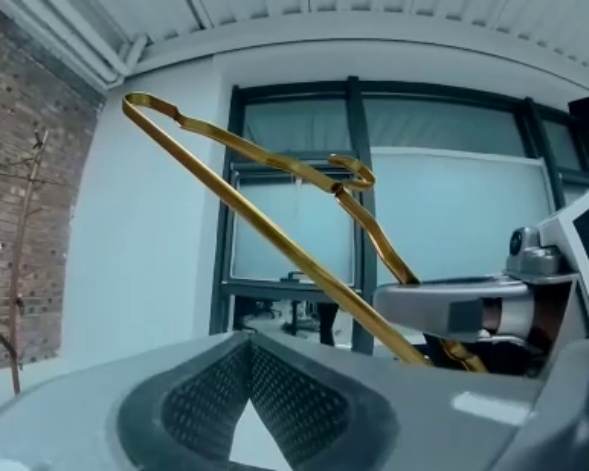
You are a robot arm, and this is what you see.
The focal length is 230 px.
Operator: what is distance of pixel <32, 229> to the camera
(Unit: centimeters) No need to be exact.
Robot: 86 centimeters
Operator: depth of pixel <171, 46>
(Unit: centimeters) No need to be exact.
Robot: 122 centimeters
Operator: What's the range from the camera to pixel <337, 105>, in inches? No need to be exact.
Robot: 64 inches
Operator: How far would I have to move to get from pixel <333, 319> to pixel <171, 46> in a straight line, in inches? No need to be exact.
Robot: 85 inches
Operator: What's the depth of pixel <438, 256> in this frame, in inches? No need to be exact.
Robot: 53 inches
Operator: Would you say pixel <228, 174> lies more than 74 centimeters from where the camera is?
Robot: Yes
